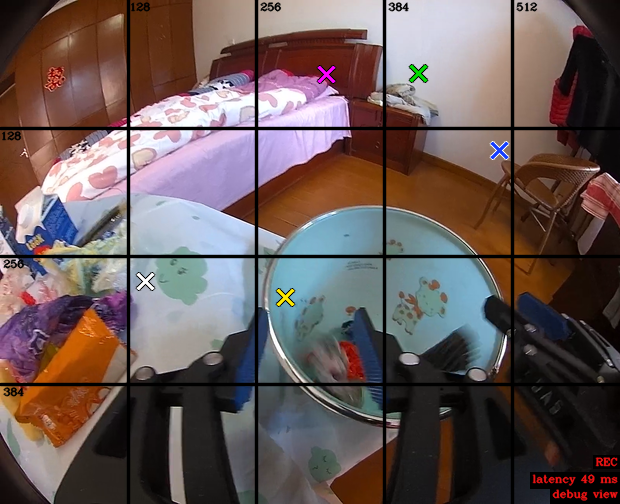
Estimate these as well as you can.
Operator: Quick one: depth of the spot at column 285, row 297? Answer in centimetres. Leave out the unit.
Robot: 22.3
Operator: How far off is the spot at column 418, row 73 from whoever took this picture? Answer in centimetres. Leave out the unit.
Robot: 130.9
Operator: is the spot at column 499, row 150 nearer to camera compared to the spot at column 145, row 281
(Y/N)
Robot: N.
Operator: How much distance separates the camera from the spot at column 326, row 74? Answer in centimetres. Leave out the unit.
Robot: 150.5
